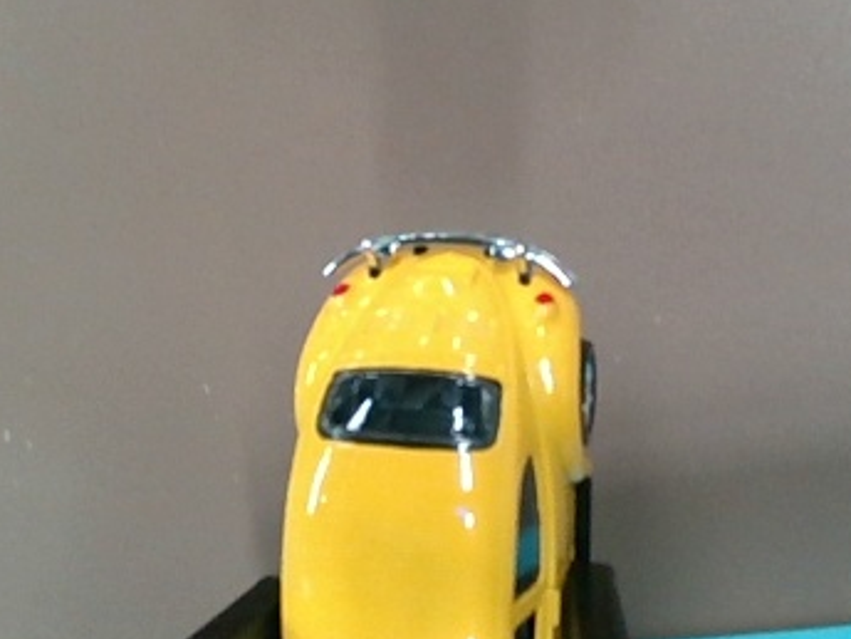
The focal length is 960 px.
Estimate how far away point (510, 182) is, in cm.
33.7
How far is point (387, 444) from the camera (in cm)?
13.7
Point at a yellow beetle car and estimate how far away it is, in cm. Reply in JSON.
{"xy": [446, 387], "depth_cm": 13.8}
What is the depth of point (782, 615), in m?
0.331
